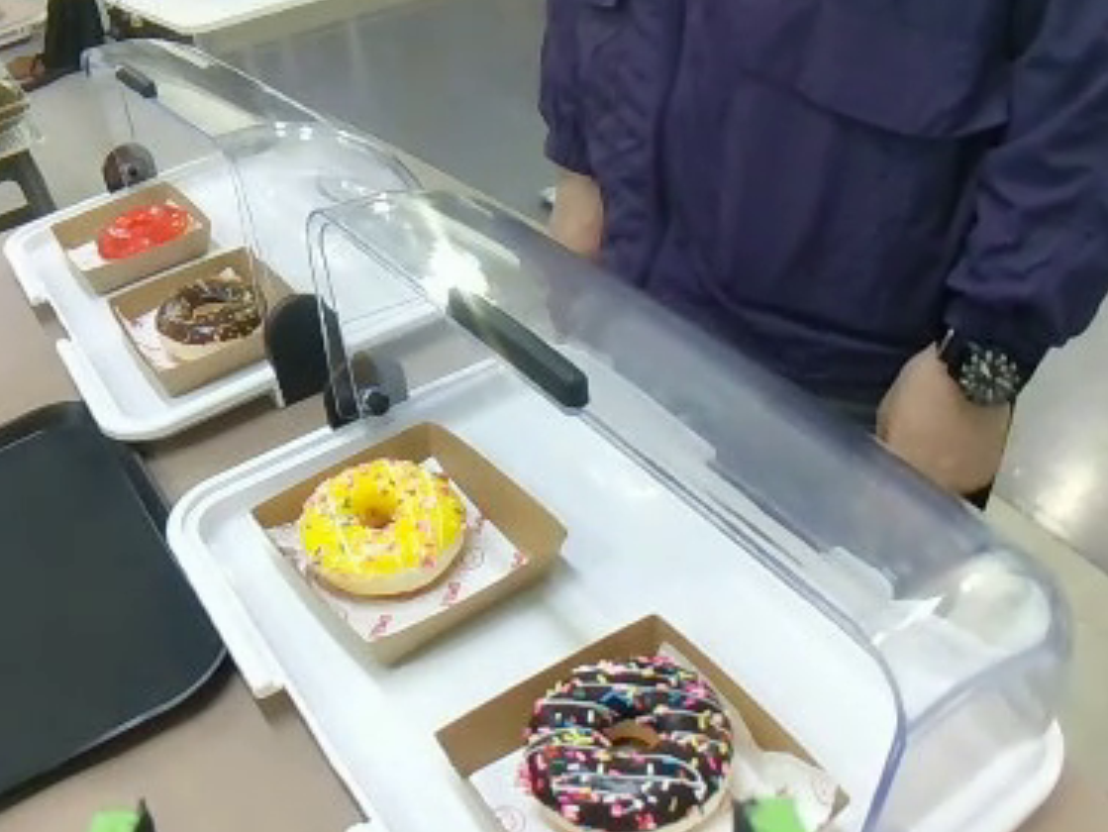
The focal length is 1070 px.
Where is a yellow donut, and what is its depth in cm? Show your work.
Pixel: (384, 524)
Edge pixels: (298, 528), (464, 528)
Apparent size = 464 − 298 = 166 px
Physical size ≈ 9.2 cm
Distance from the camera = focal length × physical size ÷ apparent size = 1070 × 9.2 ÷ 166 = 59.3 cm
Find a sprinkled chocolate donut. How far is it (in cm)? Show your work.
Pixel: (628, 741)
Edge pixels: (528, 762), (732, 739)
Apparent size = √((732 − 528)² + (762 − 739)²) = 205 px
Physical size ≈ 8.9 cm
Distance from the camera = focal length × physical size ÷ apparent size = 1070 × 8.9 ÷ 205 = 46.5 cm
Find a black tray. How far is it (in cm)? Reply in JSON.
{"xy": [1, 619], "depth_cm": 63.2}
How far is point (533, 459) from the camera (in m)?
0.658
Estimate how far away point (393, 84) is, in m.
2.006
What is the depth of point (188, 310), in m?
0.821
